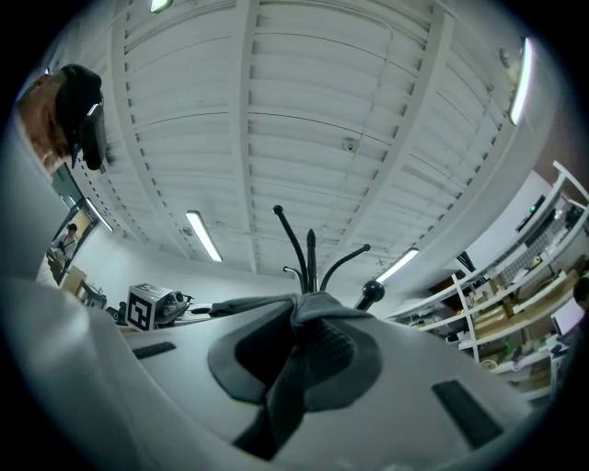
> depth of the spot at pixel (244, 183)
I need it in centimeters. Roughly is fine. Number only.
140
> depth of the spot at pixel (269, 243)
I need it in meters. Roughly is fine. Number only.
2.48
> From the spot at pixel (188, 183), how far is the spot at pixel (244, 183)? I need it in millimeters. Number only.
987
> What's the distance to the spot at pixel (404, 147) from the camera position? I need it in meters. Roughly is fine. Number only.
0.93
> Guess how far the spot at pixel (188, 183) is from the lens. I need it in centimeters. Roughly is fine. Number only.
160
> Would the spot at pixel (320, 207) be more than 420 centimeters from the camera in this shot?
no
